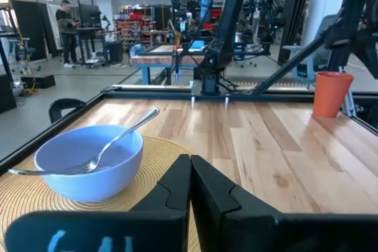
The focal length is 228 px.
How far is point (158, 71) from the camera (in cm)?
221.8
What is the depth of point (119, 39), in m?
4.971
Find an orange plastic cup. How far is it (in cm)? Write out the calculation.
Position in the image: (332, 92)
Edges: (331, 118), (335, 71)
Size in the image = sqrt((335 - 331)^2 + (118 - 71)^2) = 47 px
Real size ≈ 13.4 cm
Distance from the camera = focal length * real size / size in the image = 228 * 13.4 / 47 = 65.0 cm
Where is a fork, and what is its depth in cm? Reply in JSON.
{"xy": [96, 161], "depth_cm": 38.1}
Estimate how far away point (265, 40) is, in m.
3.712
